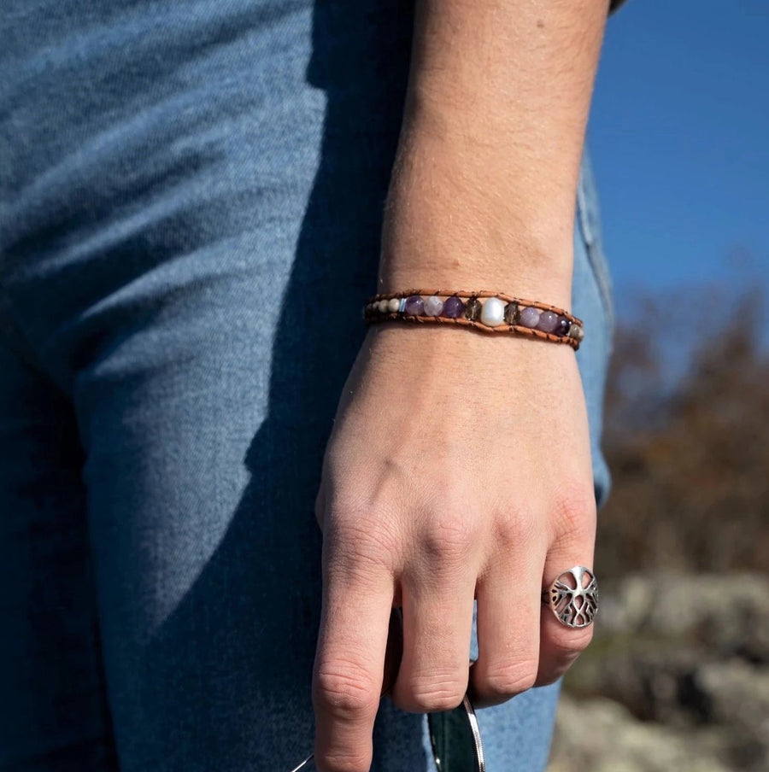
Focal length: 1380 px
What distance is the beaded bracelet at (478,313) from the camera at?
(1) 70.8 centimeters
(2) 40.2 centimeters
(2) 40.2 centimeters
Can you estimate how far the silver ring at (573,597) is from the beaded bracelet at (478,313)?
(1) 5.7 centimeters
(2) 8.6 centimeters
(2) 8.6 centimeters
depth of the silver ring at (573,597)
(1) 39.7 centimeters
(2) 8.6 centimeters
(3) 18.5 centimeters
(1) 39.7 centimeters
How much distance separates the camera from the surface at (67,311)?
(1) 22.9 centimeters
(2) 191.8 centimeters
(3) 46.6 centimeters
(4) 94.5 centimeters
(3) 46.6 centimeters
